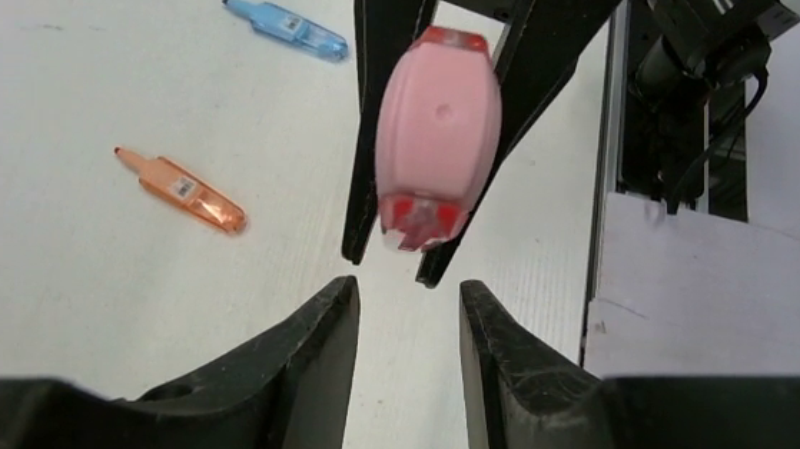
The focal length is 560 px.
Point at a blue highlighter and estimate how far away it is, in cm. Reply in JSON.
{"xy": [274, 22], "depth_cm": 47.0}
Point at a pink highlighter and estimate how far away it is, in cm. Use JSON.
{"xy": [440, 123], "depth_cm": 6.5}
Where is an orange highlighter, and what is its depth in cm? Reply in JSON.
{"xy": [172, 183], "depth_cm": 41.4}
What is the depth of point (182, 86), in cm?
45.6
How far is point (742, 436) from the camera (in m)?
0.032
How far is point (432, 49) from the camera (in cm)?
6.8
